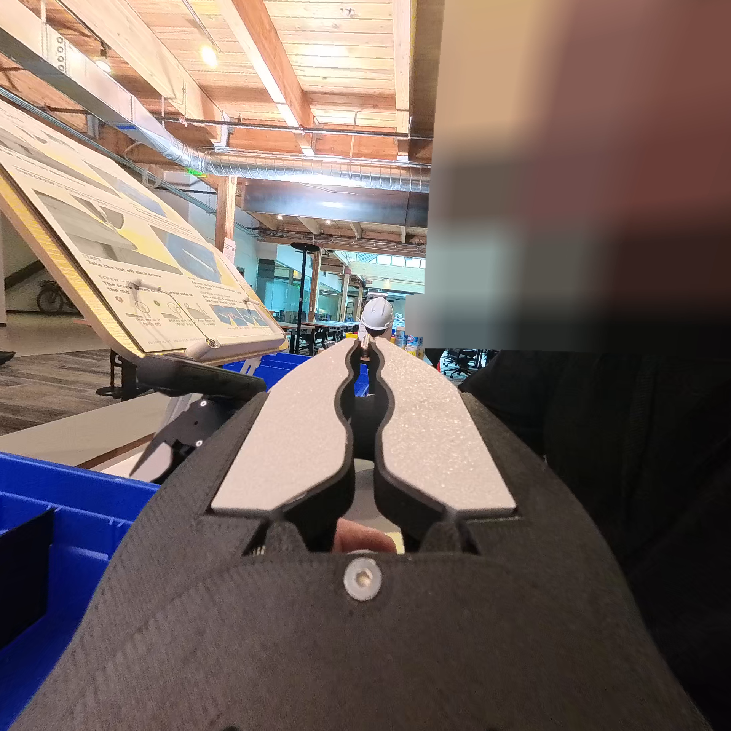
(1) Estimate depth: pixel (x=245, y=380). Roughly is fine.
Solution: 30 cm
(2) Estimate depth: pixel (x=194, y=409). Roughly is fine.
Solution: 30 cm
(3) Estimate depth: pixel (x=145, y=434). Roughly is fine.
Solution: 49 cm
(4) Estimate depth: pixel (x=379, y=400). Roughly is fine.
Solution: 10 cm
